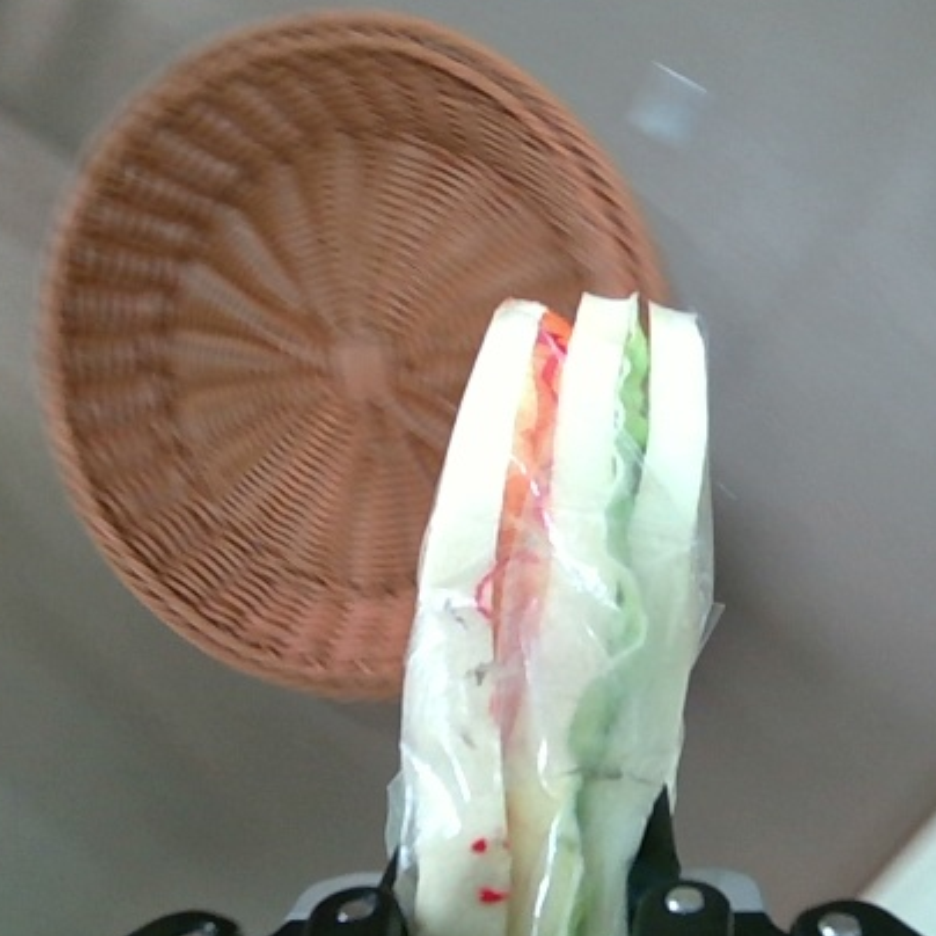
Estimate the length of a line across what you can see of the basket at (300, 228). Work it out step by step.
Real size: about 28.8 cm
Edge pixels: (132, 589), (494, 53)
Apparent size = sqrt((494 - 132)^2 + (589 - 53)^2) = 647 px
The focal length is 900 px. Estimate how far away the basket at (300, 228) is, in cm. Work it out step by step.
Depth = focal length * real size / apparent size = 900 * 28.8 / 647 = 40.1 cm
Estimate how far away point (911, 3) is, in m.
0.384
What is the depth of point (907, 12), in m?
0.385
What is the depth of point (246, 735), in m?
0.478
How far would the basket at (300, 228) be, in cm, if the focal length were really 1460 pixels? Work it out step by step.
Depth = focal length * real size / apparent size = 1460 * 28.8 / 647 = 65.0 cm
